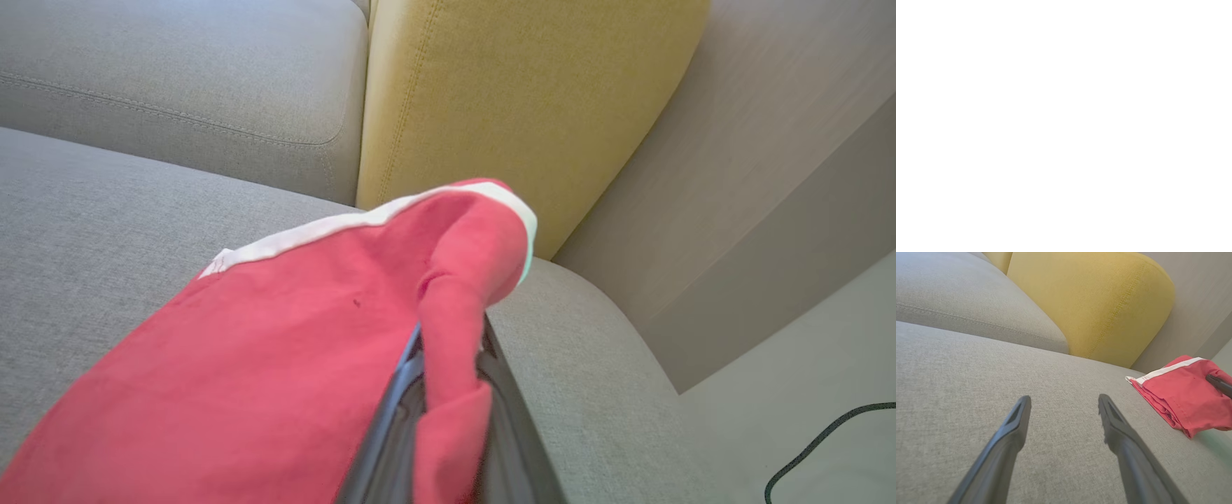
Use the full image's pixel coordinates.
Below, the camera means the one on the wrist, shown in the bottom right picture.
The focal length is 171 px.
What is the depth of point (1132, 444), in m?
0.072
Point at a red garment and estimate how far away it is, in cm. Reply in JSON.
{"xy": [1182, 399], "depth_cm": 30.3}
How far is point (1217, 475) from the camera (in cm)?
23.7
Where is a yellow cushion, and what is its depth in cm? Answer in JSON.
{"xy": [1091, 305], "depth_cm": 58.7}
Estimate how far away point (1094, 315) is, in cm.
57.4
